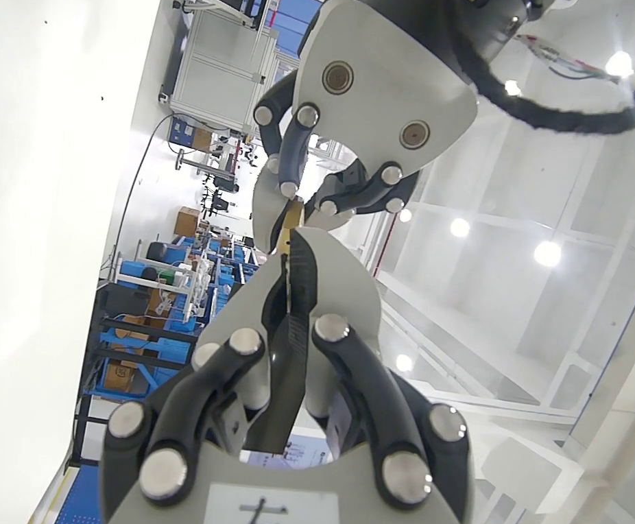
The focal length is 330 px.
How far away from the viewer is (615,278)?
3299 millimetres

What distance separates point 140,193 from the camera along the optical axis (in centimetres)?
289.9

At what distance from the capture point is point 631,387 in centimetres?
285.5

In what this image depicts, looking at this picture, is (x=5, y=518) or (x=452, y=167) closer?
(x=5, y=518)

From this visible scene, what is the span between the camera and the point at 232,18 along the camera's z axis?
2465mm

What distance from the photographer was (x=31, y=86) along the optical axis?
0.632ft

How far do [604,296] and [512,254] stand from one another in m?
1.010

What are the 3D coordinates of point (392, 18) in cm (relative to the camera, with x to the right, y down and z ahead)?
(2.7, -8.4, 11.2)

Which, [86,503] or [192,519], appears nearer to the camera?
[192,519]

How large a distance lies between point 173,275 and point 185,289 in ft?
1.986

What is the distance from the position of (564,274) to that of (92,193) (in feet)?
14.527

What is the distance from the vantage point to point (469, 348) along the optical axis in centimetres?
419.3

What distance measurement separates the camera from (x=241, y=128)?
9.301 feet

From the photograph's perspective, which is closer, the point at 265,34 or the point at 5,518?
the point at 5,518

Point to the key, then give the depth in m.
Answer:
(296,215), 0.154 m

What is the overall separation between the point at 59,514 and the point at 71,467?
500 mm

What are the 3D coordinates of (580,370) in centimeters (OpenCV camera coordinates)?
(255.4, 104.4, 335.7)

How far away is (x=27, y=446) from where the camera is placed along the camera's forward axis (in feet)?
1.101
